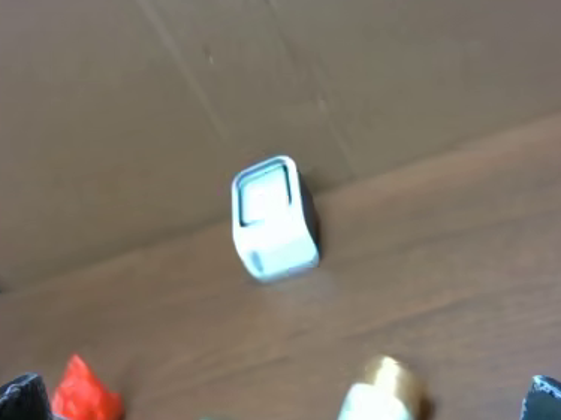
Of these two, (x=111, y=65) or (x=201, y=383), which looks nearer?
(x=201, y=383)

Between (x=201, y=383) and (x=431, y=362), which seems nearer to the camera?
(x=431, y=362)

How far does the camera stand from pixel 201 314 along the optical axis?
1.955ft

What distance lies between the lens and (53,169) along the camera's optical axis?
77.9 cm

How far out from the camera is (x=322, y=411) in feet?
1.323

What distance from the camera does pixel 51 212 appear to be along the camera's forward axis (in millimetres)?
841

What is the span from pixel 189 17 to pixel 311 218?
284 millimetres

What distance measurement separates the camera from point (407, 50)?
562mm

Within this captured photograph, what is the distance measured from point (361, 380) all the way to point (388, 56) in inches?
15.02

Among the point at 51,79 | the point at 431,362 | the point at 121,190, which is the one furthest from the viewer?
the point at 121,190

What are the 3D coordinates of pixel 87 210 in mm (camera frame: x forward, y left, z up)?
(822, 326, 0)

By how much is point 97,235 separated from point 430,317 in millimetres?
624

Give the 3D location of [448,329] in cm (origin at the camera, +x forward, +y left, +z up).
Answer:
(40.8, -14.2, -10.2)

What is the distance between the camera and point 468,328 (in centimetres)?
39.9

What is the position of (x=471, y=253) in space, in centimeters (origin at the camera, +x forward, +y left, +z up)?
(46.2, -18.4, -4.2)

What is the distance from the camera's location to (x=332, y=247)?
1.894 feet

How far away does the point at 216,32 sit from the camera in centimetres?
59.4

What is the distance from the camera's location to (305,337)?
481 mm

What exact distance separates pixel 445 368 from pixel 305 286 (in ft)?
0.647

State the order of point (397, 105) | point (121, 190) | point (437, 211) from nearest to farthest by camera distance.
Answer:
1. point (437, 211)
2. point (397, 105)
3. point (121, 190)

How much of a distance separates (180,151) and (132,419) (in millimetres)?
369

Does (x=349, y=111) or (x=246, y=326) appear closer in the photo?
(x=246, y=326)

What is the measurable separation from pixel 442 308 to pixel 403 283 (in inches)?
2.15
